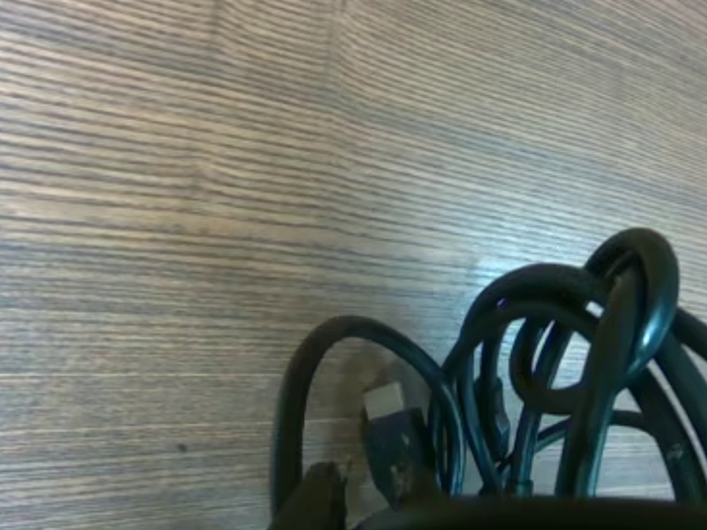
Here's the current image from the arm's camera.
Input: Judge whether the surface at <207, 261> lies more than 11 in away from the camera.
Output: no
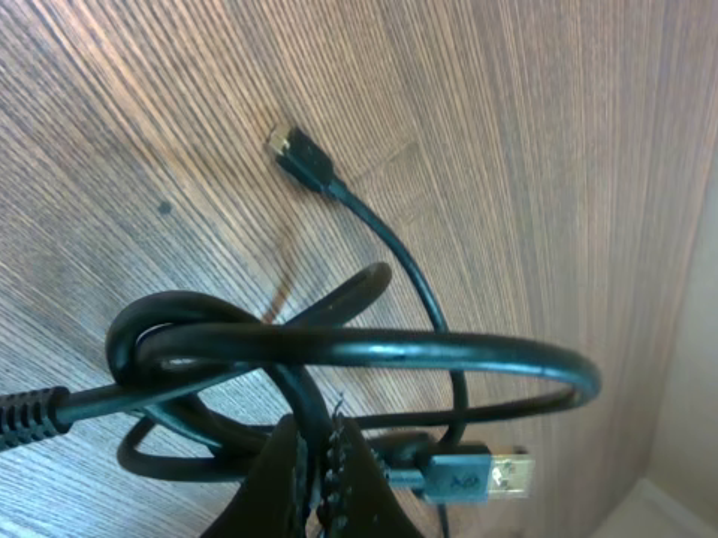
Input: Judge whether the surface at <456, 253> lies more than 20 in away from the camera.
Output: no
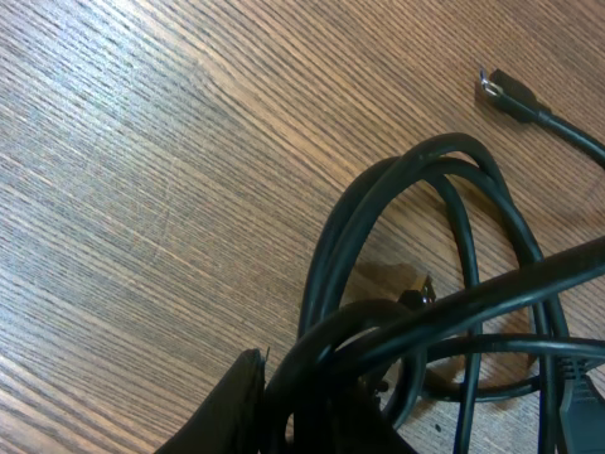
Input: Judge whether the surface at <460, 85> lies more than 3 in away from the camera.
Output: yes
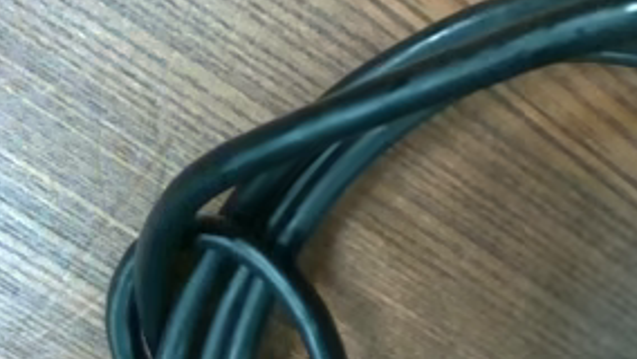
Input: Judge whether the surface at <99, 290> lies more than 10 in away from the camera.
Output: no
